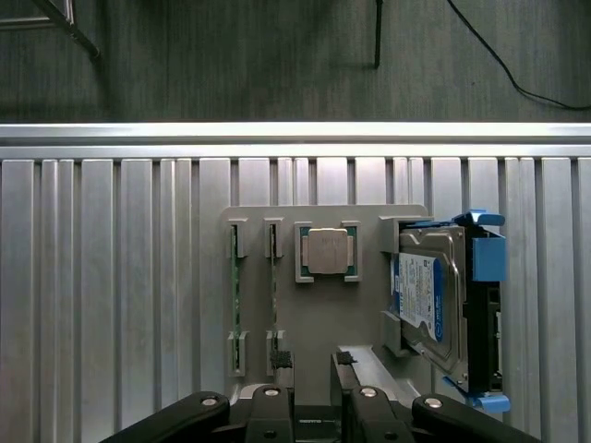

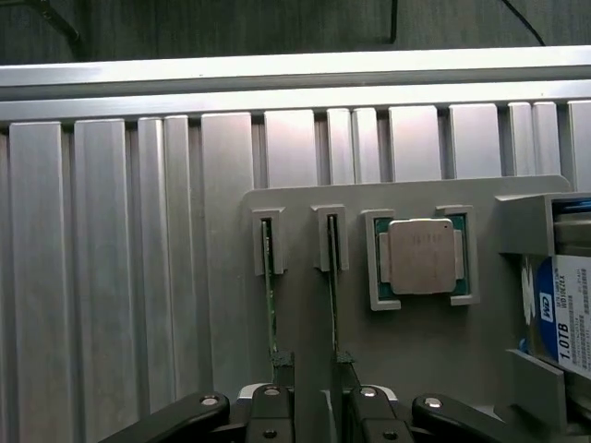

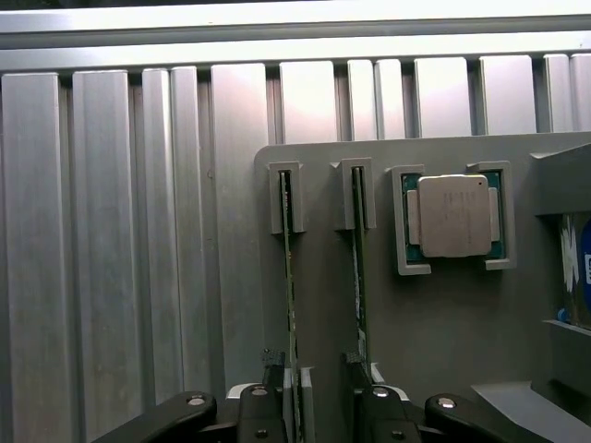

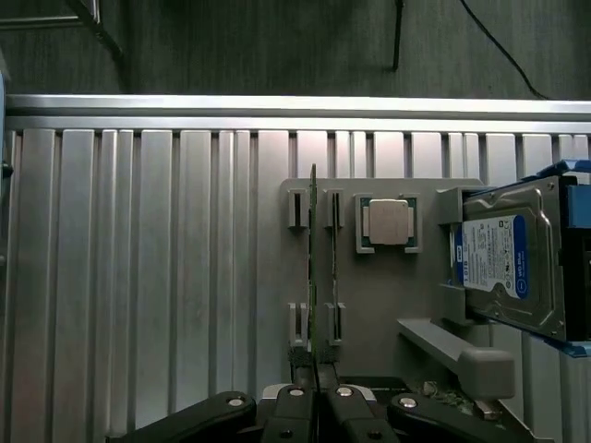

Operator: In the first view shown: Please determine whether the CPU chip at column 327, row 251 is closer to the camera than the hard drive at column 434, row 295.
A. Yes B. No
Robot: B. No
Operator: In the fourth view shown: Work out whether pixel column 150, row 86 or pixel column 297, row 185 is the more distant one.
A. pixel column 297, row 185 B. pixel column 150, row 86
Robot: B. pixel column 150, row 86
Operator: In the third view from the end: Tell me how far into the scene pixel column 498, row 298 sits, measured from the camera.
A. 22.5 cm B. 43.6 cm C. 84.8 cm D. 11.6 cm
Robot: A. 22.5 cm
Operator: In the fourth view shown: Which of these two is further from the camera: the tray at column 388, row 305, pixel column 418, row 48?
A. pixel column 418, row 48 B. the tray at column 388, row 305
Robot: A. pixel column 418, row 48
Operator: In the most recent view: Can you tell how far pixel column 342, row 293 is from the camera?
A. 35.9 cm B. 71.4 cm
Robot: A. 35.9 cm
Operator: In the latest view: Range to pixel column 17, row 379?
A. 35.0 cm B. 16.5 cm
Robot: A. 35.0 cm
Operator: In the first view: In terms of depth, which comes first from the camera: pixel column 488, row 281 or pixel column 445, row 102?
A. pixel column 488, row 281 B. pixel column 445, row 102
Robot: A. pixel column 488, row 281
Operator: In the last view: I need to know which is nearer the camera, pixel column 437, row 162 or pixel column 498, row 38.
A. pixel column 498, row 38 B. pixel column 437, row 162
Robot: B. pixel column 437, row 162
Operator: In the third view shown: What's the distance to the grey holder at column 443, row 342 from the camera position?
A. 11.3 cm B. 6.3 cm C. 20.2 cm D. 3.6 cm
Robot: C. 20.2 cm
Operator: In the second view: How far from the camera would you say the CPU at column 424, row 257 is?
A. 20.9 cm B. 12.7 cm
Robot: A. 20.9 cm
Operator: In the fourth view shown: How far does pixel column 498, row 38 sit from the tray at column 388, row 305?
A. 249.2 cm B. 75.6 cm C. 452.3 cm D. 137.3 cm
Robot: D. 137.3 cm
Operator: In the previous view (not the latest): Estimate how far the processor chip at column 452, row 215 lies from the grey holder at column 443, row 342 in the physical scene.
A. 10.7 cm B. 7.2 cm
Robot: B. 7.2 cm
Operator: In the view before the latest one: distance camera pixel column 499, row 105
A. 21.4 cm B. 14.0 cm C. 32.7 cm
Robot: A. 21.4 cm
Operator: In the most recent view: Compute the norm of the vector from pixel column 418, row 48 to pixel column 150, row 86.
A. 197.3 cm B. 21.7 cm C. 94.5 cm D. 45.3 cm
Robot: C. 94.5 cm
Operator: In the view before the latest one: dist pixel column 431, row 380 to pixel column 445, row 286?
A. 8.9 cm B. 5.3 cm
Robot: B. 5.3 cm
